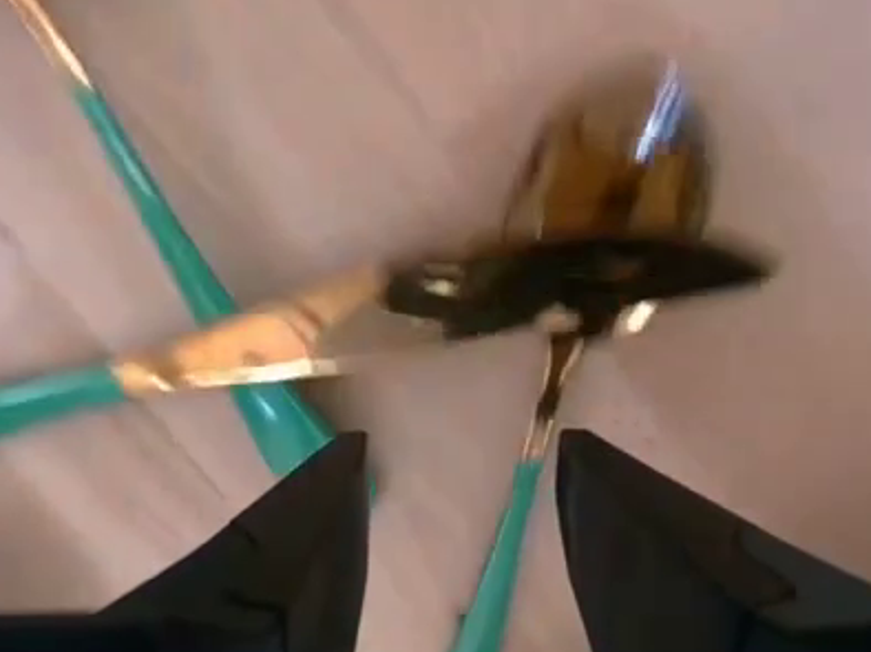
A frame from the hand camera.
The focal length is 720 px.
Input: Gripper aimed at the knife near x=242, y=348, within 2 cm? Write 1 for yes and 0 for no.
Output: 0
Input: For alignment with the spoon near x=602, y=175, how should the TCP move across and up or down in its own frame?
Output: Move the gripper 2.3 cm to the right and 3.9 cm up.
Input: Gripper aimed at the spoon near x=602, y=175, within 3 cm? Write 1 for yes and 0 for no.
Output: 0
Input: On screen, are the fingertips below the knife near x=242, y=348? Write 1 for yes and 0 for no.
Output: 1.
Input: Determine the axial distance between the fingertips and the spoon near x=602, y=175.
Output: 2.8 cm in the pointing direction.
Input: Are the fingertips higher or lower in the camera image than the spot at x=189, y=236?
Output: In the camera image, the fingertips appear lower than the spot at x=189, y=236.
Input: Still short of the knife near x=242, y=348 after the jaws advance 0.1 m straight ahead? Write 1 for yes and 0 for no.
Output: 0
